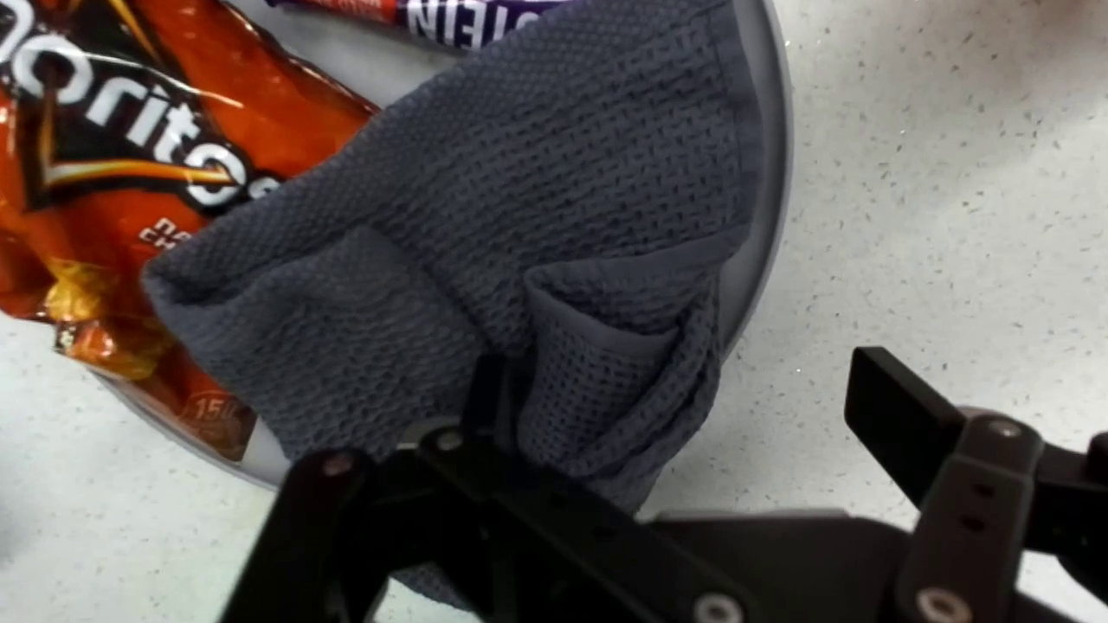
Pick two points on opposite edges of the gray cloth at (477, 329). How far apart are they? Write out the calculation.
True span ≈ 16.4 cm
Edge pixels: (286, 454), (760, 145)
Span in the image = √((760 - 286)² + (454 - 145)²) = 566 px
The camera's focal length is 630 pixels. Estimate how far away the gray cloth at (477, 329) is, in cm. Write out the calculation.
Distance from the camera = focal length × true span / span in the image = 630 × 16.4 / 566 = 18.3 cm
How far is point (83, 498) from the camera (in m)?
0.274
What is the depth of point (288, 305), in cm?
16.0
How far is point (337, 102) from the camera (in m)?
0.175
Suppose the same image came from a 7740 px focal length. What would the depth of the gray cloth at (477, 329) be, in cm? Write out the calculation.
Distance from the camera = focal length × true span / span in the image = 7740 × 16.4 / 566 = 224.3 cm
